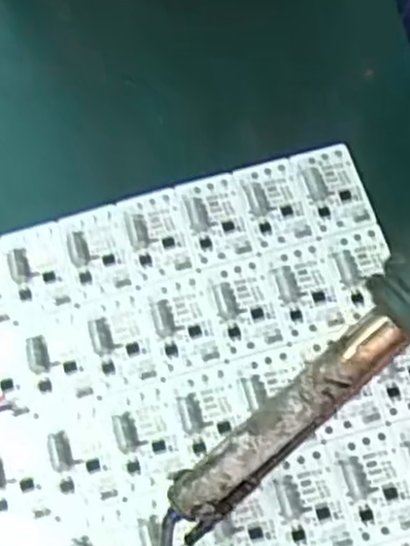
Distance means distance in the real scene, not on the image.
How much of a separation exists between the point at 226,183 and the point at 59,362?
0.335 feet

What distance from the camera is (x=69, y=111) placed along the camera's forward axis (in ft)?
1.11

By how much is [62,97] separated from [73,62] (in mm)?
20

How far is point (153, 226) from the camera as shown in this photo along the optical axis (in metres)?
0.31

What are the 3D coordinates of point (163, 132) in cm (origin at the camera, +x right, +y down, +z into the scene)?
(-1.8, -6.1, 33.0)

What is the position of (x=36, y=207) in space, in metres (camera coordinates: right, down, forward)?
(-0.071, -0.027, 0.316)

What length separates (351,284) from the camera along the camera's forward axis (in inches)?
11.61

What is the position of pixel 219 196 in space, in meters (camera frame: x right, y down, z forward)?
(0.006, -0.032, 0.314)

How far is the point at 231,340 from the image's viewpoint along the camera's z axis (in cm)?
28.7

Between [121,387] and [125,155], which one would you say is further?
[125,155]

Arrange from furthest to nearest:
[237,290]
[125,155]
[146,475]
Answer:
[125,155]
[237,290]
[146,475]

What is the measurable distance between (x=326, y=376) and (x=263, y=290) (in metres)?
0.09

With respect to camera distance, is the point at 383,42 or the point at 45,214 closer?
the point at 45,214

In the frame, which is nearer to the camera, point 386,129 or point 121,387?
point 121,387

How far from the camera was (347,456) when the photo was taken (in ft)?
0.88

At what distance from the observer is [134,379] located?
0.28 m

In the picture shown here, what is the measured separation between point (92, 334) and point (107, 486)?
0.193 ft

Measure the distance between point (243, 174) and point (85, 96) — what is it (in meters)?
0.09

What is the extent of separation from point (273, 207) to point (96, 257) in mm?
76

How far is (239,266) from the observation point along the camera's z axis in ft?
0.98

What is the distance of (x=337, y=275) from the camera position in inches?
11.71

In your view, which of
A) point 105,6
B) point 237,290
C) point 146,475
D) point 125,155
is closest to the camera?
point 146,475

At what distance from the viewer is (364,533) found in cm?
25.7
